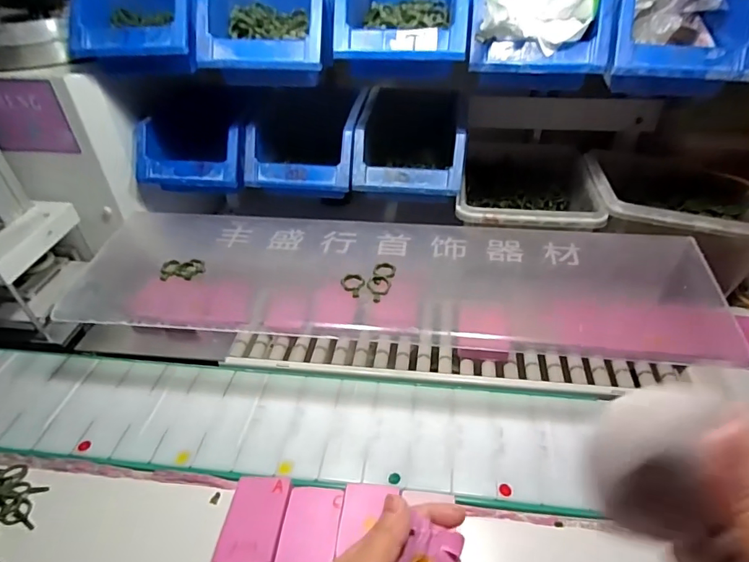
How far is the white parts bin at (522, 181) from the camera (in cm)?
58.5
